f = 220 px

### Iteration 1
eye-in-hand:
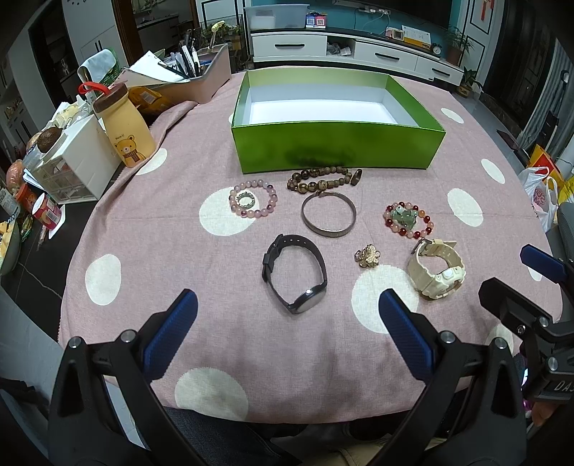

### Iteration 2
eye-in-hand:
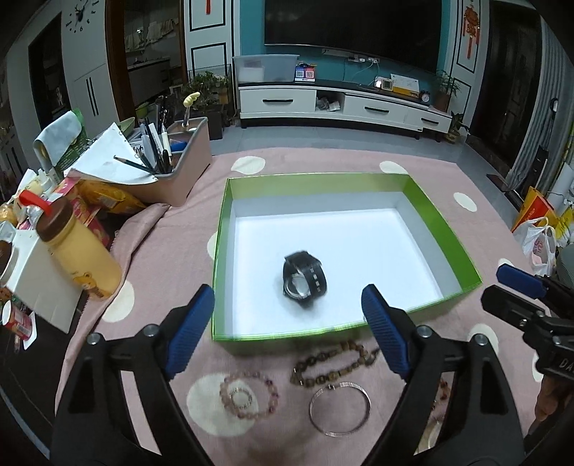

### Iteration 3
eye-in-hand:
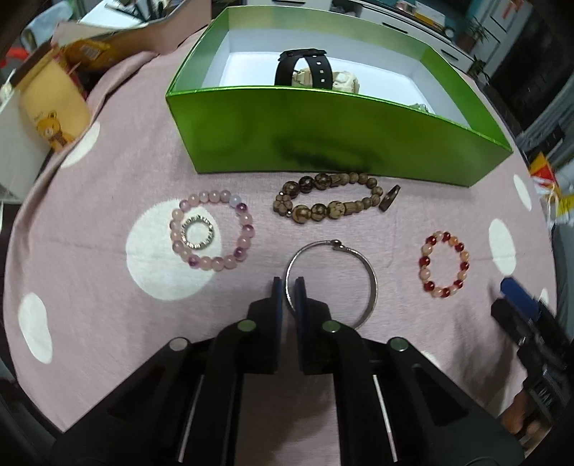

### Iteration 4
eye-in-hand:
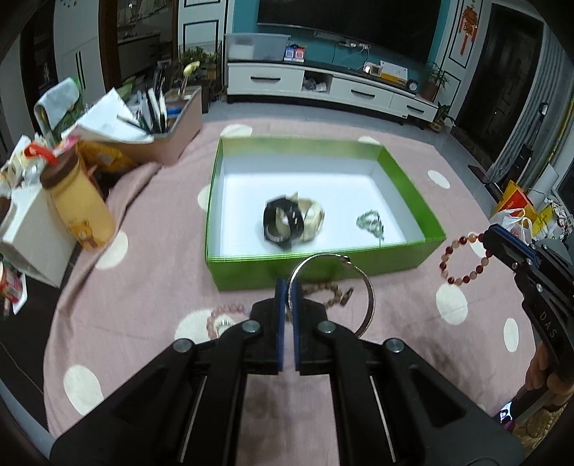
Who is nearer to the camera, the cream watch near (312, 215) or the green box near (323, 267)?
The green box
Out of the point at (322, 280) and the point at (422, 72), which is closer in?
The point at (322, 280)
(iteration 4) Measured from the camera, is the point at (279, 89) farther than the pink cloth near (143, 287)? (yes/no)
Yes
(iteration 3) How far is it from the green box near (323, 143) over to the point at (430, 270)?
Roughly 4.9 inches
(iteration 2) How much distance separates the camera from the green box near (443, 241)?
Roughly 9.3 inches
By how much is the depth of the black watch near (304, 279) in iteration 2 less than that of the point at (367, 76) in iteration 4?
51.6 inches
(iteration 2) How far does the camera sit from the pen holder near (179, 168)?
Roughly 12.8 inches
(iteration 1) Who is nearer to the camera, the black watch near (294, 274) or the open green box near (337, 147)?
The black watch
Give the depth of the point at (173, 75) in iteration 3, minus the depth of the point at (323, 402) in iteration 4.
1.2 inches
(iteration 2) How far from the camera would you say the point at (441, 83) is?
Roughly 58.7 inches
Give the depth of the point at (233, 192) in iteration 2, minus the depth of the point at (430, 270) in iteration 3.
6.0 inches
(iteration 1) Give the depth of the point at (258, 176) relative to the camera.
Roughly 10.9 inches
